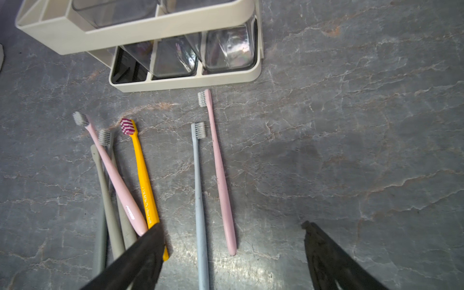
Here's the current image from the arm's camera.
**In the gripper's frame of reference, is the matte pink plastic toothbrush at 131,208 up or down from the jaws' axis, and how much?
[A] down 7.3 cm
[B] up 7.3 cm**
A

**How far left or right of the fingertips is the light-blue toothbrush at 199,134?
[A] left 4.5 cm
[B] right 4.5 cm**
A

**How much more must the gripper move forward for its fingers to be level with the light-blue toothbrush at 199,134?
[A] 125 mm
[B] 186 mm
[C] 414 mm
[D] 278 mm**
A

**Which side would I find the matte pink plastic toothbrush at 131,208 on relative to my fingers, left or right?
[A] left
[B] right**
A

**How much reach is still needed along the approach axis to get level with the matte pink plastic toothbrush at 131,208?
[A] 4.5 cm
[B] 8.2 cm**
B

